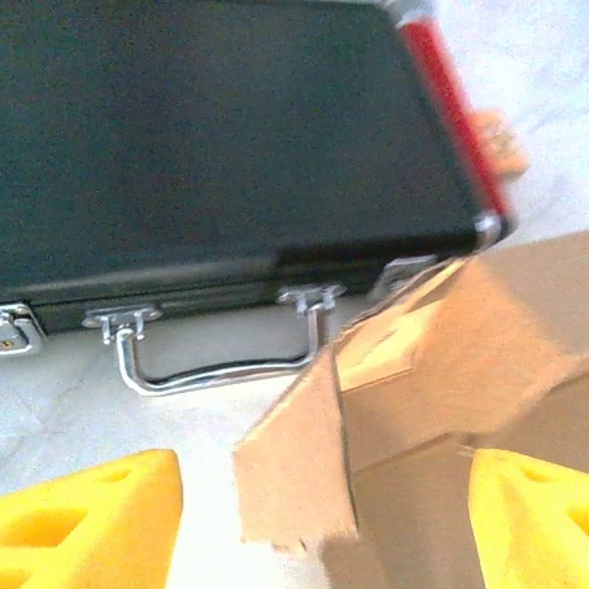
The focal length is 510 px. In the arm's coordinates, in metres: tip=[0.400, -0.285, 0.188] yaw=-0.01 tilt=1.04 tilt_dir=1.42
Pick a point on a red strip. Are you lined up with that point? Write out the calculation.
Red strip: pixel (453, 96)
Going straight down, the gripper lands at: (242, 555)
Offset right in the image ≈ 0.118 m
Offset up in the image ≈ 0.279 m
Image right, in the arm's axes = (cos(yaw), sin(yaw)) = (cos(-0.01), sin(-0.01)) = (1.000, -0.010)
Image up, in the arm's axes = (-sin(yaw), cos(yaw)) = (0.010, 1.000)
Move = offset right * image right + offset up * image up = 0.118 * (1.000, -0.010) + 0.279 * (0.010, 1.000) = (0.121, 0.278) m
Goal = tip + move = (0.400, -0.285) + (0.121, 0.278) = (0.521, -0.007) m
Distance to move = sqrt(0.121^2 + 0.278^2) = 0.303 m
Lined up (within 0.02 m)? 0.303 >= 0.02, so no
